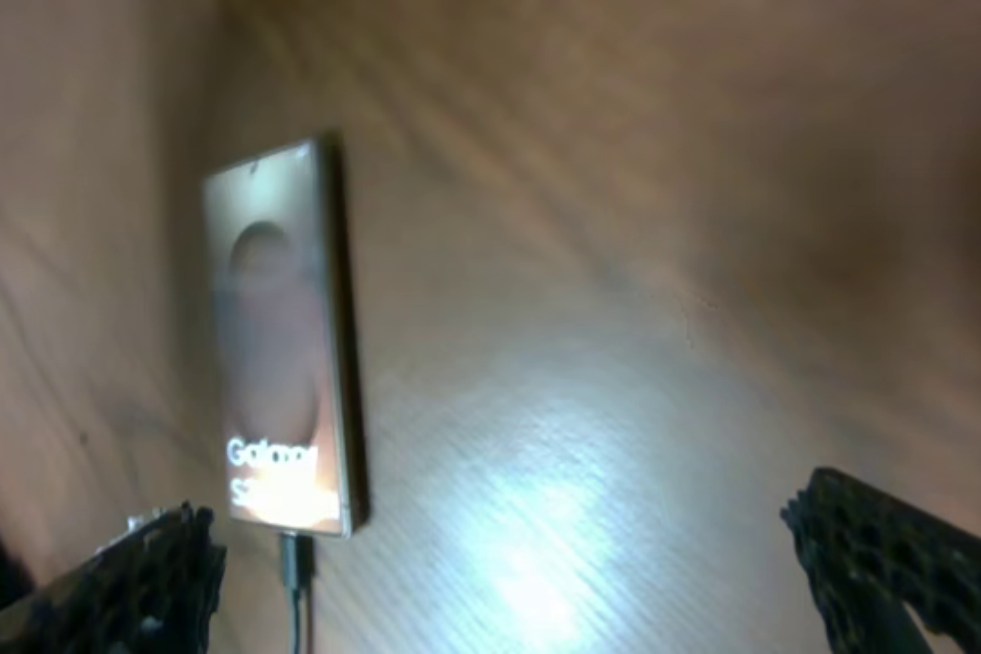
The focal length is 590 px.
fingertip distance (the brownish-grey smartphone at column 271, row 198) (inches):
7.8
